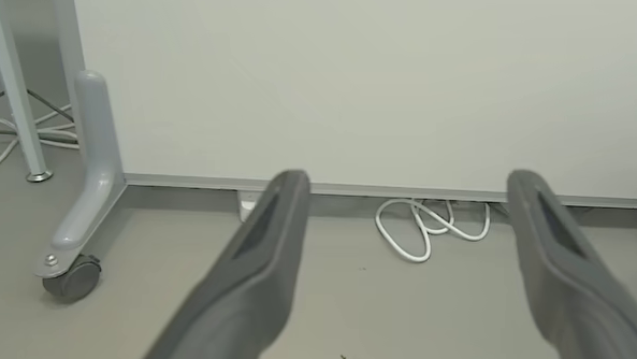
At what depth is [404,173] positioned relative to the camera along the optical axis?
33.21 inches

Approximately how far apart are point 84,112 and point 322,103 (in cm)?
33.5

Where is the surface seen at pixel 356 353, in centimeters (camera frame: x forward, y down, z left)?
(68.9, 22.3, -5.0)

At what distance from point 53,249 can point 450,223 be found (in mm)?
582

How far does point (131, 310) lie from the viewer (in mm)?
758

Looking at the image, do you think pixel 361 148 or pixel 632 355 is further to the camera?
pixel 361 148

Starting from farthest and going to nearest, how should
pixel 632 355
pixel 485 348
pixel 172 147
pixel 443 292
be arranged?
pixel 172 147 → pixel 443 292 → pixel 485 348 → pixel 632 355

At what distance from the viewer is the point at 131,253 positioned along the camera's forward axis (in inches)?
33.38

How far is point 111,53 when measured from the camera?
77.4 centimetres

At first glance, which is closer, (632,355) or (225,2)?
(632,355)

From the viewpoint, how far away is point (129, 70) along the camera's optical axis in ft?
2.579

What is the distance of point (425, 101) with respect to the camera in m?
0.767

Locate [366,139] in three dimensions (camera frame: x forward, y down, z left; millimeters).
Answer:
(813, -62, -76)

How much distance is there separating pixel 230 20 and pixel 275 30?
0.060m

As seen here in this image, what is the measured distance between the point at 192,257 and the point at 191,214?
0.107 metres

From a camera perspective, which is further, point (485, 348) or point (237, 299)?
point (485, 348)

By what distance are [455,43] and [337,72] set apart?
0.174 metres

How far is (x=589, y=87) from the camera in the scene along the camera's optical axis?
727 millimetres

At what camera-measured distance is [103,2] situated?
735 millimetres

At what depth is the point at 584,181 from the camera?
82.2cm

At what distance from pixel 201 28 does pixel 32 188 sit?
458 mm

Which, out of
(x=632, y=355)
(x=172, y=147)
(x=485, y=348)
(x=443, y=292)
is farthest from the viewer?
(x=172, y=147)

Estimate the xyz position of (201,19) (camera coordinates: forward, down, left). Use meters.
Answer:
(0.733, -0.214, 0.153)
